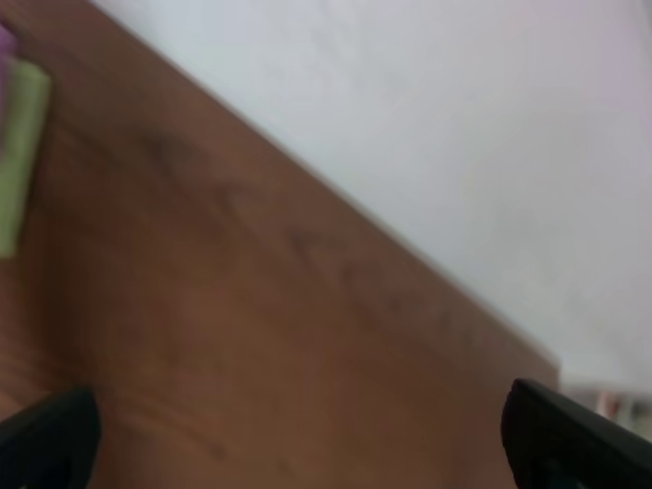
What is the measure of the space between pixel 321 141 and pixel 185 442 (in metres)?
0.379

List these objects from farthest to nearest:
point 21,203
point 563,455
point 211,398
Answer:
point 211,398 > point 21,203 > point 563,455

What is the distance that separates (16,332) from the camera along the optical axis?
30.2cm

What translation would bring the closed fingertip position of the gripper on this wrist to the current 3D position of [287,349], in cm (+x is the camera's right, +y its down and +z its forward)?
(-3.5, 8.2, 39.0)

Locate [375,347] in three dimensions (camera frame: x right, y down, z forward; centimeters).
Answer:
(6.5, 13.7, 59.6)

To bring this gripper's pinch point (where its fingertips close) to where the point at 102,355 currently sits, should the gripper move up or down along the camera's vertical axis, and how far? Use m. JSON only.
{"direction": "down", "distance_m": 0.055}

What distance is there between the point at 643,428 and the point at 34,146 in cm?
158.5

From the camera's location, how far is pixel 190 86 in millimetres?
458

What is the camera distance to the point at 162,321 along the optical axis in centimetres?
38.4

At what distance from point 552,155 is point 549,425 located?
0.556 meters

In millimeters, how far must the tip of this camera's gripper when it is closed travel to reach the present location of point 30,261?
310

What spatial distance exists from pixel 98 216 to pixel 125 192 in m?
0.035

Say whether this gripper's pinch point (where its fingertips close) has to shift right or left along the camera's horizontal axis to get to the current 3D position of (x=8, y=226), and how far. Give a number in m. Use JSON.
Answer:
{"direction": "left", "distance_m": 0.218}

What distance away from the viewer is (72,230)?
0.343m

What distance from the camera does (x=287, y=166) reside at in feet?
1.776

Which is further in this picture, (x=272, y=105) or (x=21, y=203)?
(x=272, y=105)

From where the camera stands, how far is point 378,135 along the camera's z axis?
553mm

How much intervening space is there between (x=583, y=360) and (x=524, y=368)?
225 mm

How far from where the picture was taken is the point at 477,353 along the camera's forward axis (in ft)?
2.622

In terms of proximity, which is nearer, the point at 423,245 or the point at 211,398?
the point at 211,398

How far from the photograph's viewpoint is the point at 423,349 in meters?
0.676

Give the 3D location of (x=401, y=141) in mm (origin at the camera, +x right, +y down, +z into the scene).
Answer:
(93, -128, 560)

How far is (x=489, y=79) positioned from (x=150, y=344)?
431 mm

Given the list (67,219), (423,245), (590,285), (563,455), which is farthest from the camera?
(590,285)

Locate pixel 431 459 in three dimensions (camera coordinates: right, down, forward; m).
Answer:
(0.150, 0.309, 0.641)

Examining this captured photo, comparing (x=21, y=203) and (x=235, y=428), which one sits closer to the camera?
(x=21, y=203)

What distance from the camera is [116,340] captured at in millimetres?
352
